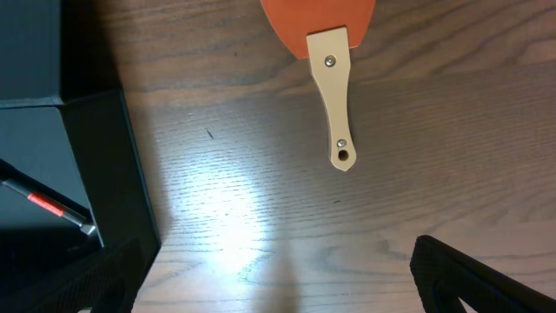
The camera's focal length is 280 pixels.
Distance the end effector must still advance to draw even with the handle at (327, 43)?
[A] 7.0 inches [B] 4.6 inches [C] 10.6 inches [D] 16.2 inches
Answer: [A]
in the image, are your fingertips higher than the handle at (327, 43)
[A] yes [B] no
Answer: [B]
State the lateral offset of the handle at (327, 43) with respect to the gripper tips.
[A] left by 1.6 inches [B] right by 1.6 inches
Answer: [B]
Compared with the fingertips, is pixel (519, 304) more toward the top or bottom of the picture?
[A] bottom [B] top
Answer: [A]
